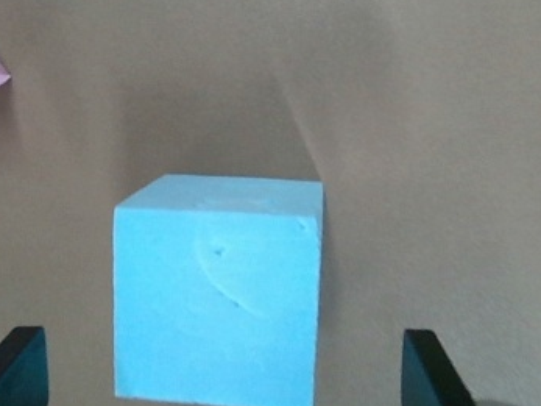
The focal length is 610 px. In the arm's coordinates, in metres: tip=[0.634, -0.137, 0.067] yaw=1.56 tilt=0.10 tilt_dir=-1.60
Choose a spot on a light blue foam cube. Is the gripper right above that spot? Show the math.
Light blue foam cube: pixel (217, 253)
Spot straight below the gripper: (231, 343)
Error right in the picture ≈ -0.003 m
Error up in the picture ≈ 0.027 m
Picture right, in the arm's axes = (cos(yaw), sin(yaw)) = (cos(1.56), sin(1.56)) = (0.011, 1.000)
Picture up, in the arm's axes = (-sin(yaw), cos(yaw)) = (-1.000, 0.011)
Move = error right × picture right + error up × picture up = -0.003 × (0.011, 1.000) + 0.027 × (-1.000, 0.011) = (-0.027, -0.003) m
New position = tip + move = (0.634, -0.137) + (-0.027, -0.003) = (0.607, -0.140) m
Length of the move = √((-0.027)² + (-0.003)²) = 0.027 m
Lined up (within 0.02 m)? 0.027 ≥ 0.02, so no
